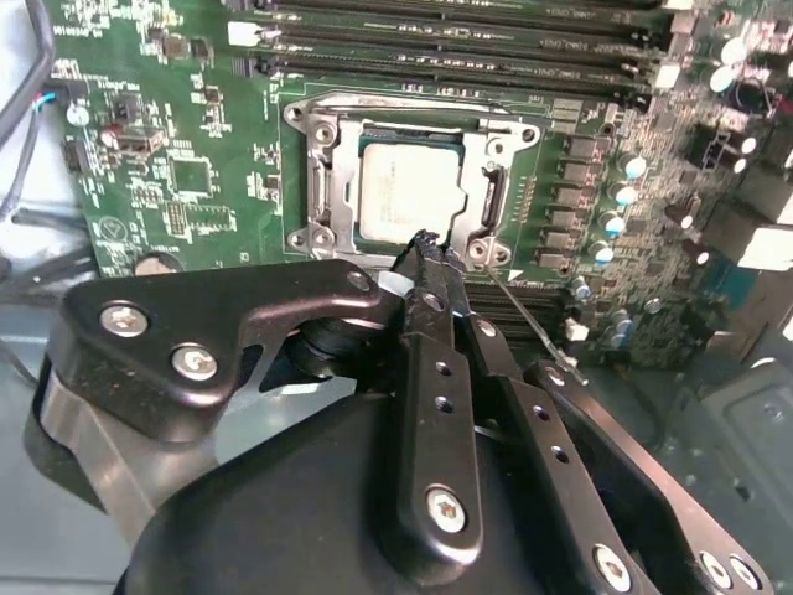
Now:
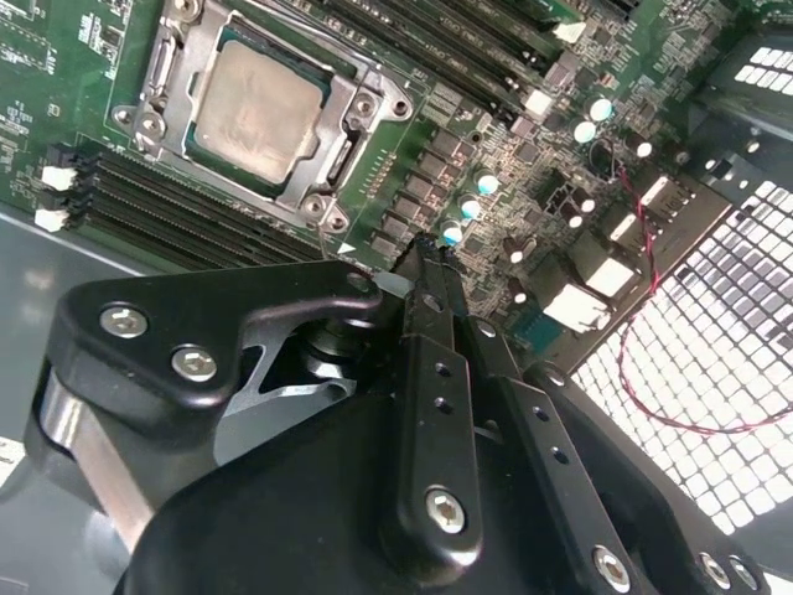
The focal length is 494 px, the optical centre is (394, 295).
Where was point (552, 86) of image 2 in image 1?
[677, 55]
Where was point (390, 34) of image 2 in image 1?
[499, 77]
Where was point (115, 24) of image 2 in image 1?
[272, 171]
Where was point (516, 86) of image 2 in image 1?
[636, 69]
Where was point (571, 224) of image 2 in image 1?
[736, 170]
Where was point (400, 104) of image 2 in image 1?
[527, 131]
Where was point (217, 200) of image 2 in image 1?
hidden
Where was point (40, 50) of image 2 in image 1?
[223, 216]
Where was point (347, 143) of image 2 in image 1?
[491, 185]
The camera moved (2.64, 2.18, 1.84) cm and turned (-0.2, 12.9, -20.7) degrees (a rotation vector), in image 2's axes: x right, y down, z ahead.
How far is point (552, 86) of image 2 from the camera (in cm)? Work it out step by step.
Same point in image 1: (677, 55)
Lens distortion: small
With the camera's turn undone = (677, 55) rotated by (0.2, -12.9, 20.7) degrees = (604, 164)
Disparity in y = 164 − 86 = 78 px
Pixels from centre = 164 − 295 = -131 px
Depth = (focal length × move down − pixels from centre × move ahead) / disparity = (494 × 2.18 − (-131) × 1.84) / 78 = (1076.92 − (-241.04)) / 78 = 1317.96 / 78 = 16.9 cm
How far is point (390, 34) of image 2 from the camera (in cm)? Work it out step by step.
Same point in image 1: (499, 77)
Lens distortion: small
With the camera's turn undone = (499, 77) rotated by (0.2, -12.9, 20.7) degrees = (456, 113)
Disparity in y = 113 − 34 = 79 px
Pixels from centre = 113 − 295 = -182 px
Depth = (focal length × move down − pixels from centre × move ahead) / disparity = (494 × 2.18 − (-182) × 1.84) / 79 = (1076.92 − (-334.88)) / 79 = 1411.8 / 79 = 17.9 cm
